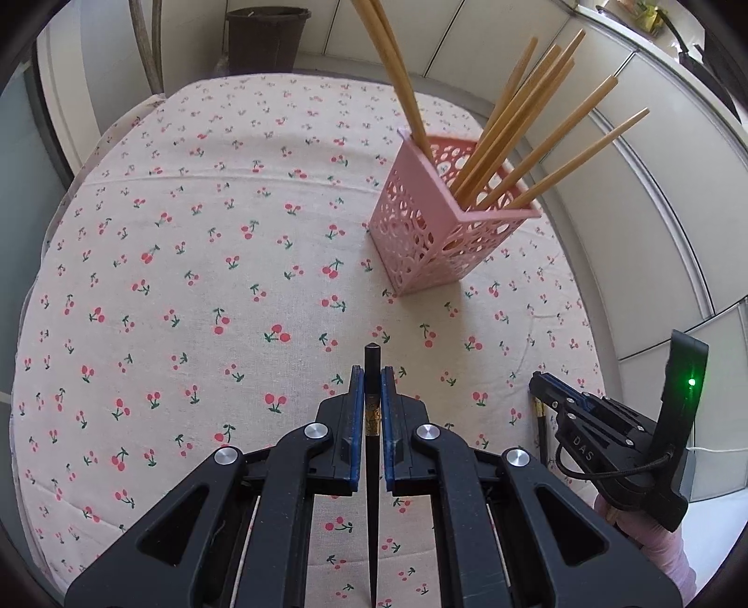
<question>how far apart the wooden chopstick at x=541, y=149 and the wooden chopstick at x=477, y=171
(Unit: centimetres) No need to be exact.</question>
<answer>about 5 centimeters</answer>
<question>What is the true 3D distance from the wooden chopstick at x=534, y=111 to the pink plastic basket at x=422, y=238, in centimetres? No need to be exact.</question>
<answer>about 12 centimeters</answer>
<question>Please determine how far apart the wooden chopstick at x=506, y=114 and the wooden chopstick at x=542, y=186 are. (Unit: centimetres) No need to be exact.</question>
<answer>about 6 centimeters</answer>
